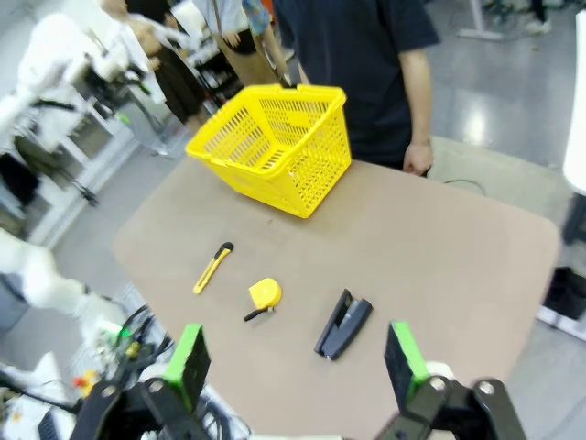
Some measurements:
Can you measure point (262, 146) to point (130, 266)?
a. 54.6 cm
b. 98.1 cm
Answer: a. 54.6 cm
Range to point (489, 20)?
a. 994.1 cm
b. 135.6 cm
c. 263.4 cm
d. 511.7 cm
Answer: c. 263.4 cm
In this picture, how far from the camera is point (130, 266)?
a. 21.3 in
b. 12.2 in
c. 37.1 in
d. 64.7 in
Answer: c. 37.1 in
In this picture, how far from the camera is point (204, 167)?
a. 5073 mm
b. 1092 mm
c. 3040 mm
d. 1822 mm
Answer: b. 1092 mm
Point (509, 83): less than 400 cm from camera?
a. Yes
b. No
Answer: a. Yes
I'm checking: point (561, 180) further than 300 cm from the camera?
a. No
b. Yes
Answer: a. No
